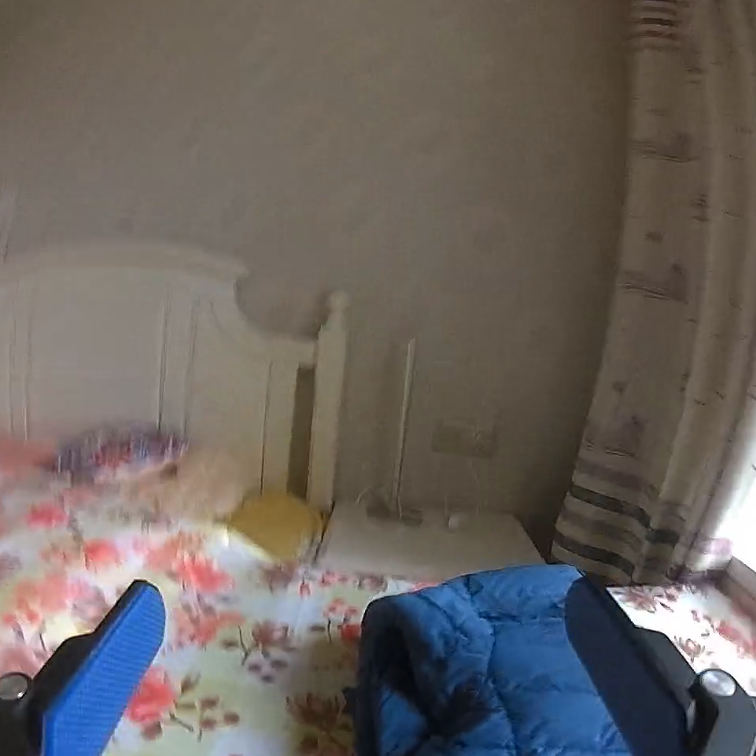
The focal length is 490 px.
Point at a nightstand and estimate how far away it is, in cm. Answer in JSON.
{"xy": [429, 551], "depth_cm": 109.0}
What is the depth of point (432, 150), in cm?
114.2
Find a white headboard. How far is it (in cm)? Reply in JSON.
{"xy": [93, 334], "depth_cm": 128.1}
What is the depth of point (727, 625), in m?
0.52
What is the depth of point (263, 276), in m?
1.25
